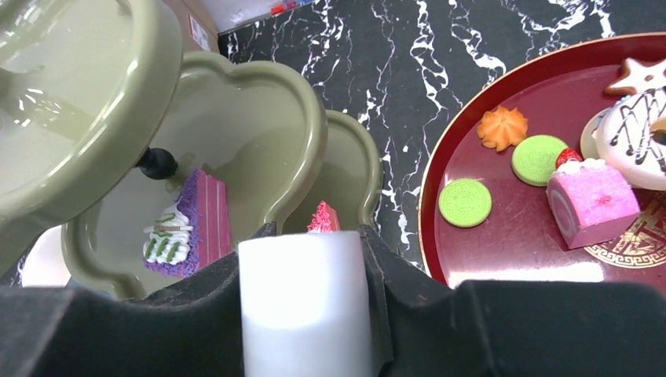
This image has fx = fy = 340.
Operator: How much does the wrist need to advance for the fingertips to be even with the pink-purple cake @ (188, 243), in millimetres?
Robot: Still 27 millimetres.
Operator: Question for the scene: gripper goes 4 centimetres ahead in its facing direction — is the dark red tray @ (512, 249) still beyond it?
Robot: Yep
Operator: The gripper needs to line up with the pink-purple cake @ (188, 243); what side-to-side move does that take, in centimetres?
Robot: From here, 8.0 centimetres left.
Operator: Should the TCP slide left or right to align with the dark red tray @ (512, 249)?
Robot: Should be right.
